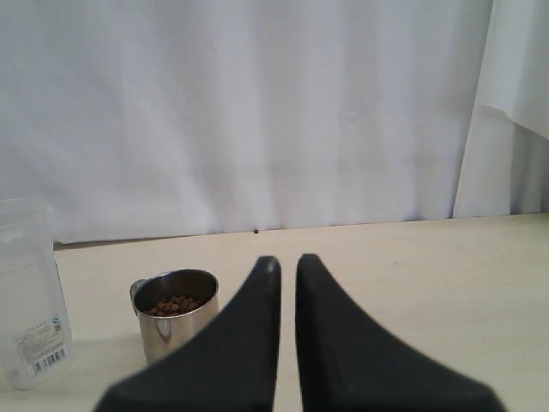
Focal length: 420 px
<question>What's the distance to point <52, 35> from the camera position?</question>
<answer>Point <52, 35> has a depth from the camera of 0.601 m.</answer>
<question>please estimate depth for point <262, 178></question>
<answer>The camera sees point <262, 178> at a depth of 0.699 m.</answer>
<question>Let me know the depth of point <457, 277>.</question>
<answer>Point <457, 277> sits 0.567 m from the camera.</answer>
